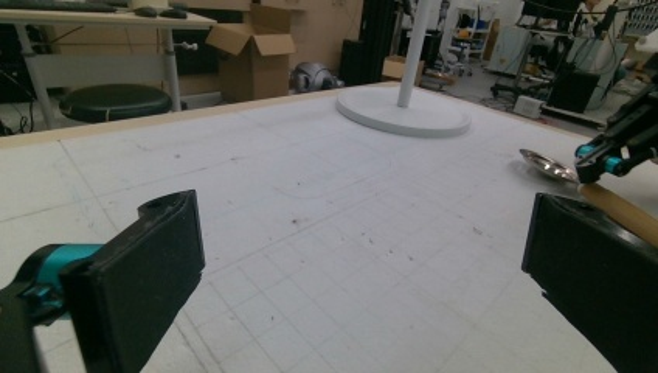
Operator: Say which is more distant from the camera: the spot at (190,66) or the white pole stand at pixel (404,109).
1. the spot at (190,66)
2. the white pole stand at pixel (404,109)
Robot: 1.
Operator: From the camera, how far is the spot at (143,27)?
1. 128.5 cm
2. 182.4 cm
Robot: 1.
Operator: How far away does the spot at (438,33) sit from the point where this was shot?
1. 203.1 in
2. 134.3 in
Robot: 2.
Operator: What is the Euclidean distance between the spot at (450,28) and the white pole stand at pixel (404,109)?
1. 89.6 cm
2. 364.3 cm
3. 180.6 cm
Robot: 2.
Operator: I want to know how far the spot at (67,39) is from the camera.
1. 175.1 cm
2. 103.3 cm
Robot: 1.
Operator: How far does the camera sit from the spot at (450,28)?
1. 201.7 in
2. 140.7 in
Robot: 2.
